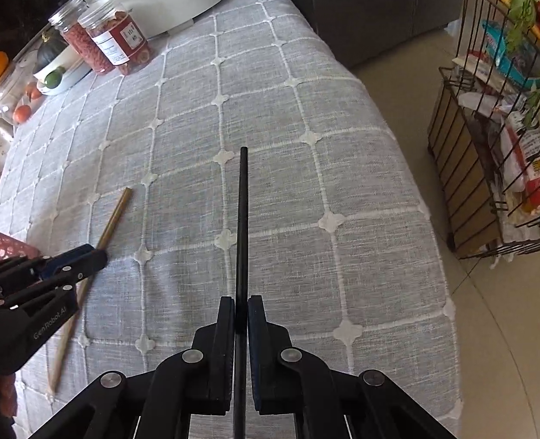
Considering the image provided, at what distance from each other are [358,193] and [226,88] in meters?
0.164

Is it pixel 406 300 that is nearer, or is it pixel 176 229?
pixel 406 300

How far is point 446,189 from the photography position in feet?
1.364

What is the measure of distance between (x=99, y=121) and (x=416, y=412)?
38.1 cm

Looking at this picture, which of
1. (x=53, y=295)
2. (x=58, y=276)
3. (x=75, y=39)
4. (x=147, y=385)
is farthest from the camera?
(x=75, y=39)

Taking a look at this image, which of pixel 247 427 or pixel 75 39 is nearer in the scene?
pixel 247 427

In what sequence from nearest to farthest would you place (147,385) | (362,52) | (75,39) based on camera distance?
(147,385) → (75,39) → (362,52)

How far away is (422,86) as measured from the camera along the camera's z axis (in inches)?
22.07

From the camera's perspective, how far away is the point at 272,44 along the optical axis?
0.250 meters

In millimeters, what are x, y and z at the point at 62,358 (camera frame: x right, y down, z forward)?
(-197, 132, 171)

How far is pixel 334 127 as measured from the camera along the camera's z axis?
0.197 meters

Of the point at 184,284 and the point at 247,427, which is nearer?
the point at 247,427

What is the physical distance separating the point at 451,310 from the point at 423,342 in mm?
29

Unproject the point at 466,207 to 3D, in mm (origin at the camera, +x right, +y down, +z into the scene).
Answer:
(316, -25, 340)

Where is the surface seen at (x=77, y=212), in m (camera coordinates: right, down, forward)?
(-0.201, -0.011, 0.227)

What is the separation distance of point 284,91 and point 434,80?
0.631 metres

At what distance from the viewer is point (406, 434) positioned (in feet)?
0.148

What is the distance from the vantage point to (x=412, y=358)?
0.127 metres

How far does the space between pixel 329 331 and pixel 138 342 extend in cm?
13.8

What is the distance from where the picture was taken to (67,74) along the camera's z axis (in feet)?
0.974

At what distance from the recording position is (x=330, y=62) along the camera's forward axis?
0.741 feet

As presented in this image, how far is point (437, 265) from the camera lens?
0.483 feet

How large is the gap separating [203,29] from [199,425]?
17.25 inches
